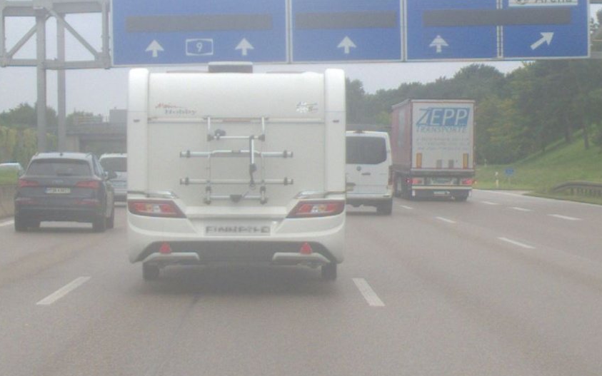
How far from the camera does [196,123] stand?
2600 cm

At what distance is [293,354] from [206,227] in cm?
681

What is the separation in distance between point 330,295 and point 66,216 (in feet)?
72.2

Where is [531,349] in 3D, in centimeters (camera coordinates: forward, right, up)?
(1977, 186, -130)

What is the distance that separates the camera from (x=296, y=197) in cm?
2603

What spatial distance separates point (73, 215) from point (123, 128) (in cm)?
2286

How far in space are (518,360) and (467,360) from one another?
39 centimetres

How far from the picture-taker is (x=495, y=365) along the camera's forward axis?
1828 centimetres

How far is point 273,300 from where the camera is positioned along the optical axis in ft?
85.3

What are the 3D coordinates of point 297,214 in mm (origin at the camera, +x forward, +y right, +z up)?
(26000, -36, -277)

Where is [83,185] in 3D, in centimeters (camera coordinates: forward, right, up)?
(4826, -430, 4)

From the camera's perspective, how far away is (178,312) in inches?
982

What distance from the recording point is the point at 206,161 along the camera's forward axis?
25981 millimetres

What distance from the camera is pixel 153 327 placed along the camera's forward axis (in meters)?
22.0

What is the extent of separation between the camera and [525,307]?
25654 millimetres

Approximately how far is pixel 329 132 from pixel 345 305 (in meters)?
1.84

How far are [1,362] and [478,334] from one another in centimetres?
502

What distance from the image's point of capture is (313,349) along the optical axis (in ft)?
63.9
